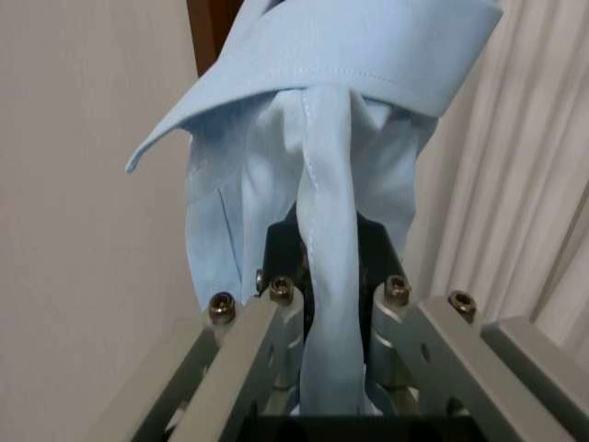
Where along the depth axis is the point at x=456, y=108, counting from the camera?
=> approx. 490 millimeters
